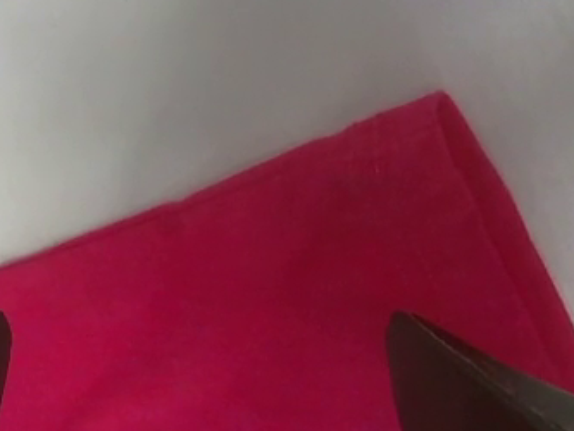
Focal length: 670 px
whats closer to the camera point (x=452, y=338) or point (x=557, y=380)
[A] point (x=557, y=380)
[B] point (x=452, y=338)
[B] point (x=452, y=338)
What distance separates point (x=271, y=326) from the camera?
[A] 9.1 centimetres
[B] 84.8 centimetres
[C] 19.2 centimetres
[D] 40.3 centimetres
[C] 19.2 centimetres
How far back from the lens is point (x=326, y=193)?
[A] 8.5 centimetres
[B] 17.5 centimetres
[B] 17.5 centimetres
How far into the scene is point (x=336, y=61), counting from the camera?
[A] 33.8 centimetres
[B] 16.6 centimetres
[B] 16.6 centimetres
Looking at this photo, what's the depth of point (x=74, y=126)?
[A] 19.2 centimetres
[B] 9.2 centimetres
[A] 19.2 centimetres
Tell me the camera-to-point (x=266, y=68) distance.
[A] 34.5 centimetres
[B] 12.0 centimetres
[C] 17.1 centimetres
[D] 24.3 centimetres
[C] 17.1 centimetres
